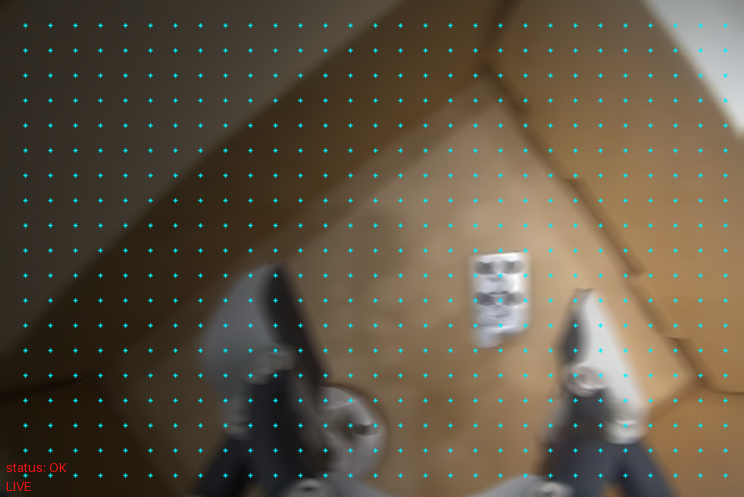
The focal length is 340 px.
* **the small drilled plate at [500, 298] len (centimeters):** 5
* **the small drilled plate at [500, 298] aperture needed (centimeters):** 3
